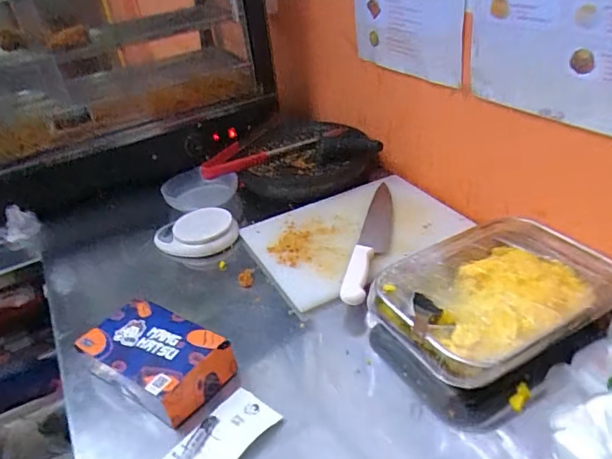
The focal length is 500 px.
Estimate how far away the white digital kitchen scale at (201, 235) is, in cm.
92.6
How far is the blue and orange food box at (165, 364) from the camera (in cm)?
66.0
